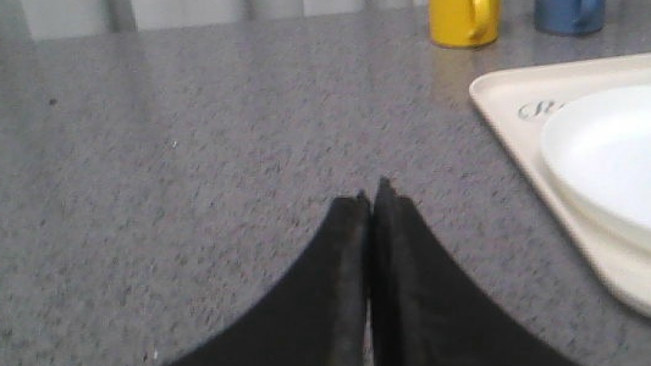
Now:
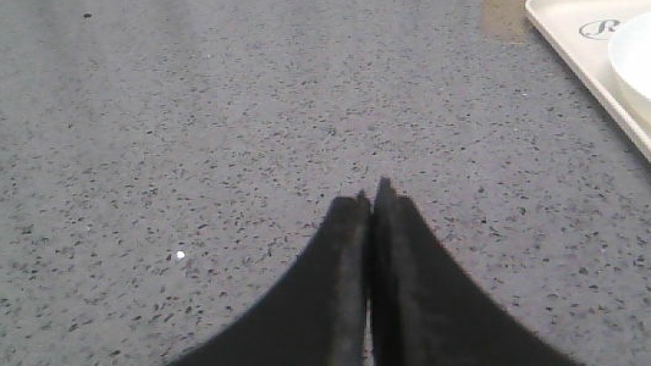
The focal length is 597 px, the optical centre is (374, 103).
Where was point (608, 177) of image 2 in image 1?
[545, 262]
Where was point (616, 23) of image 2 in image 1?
[550, 104]
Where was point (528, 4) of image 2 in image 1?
[471, 88]
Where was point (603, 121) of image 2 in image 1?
[540, 205]
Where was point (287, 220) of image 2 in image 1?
hidden
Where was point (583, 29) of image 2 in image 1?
[521, 111]
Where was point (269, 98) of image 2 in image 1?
[235, 188]
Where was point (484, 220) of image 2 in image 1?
hidden
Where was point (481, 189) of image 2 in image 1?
hidden
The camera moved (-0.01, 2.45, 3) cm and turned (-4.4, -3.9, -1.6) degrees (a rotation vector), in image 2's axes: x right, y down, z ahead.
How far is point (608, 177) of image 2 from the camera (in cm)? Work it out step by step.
Match in image 1: (545, 262)
Lens distortion: small
Without the rotation = (545, 262) rotated by (4.4, 3.9, 1.6) degrees = (583, 222)
Disparity in y = 222 - 177 = 45 px
Pixels from centre = 222 - 103 = 119 px
Depth = (focal length * move down - pixels from centre * move ahead) / disparity = (597 * 2.45 - 119 * 3) / 45 = (1462.65 - 357) / 45 = 1105.65 / 45 = 24.6 cm
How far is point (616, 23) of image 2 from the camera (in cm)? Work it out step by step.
Match in image 1: (550, 104)
Lens distortion: small
Without the rotation = (550, 104) rotated by (4.4, 3.9, 1.6) degrees = (596, 63)
Disparity in y = 63 - 23 = 40 px
Pixels from centre = 63 - 103 = -40 px
Depth = (focal length * move down - pixels from centre * move ahead) / disparity = (597 * 2.45 - (-40) * 3) / 40 = (1462.65 - (-120)) / 40 = 1582.65 / 40 = 39.6 cm
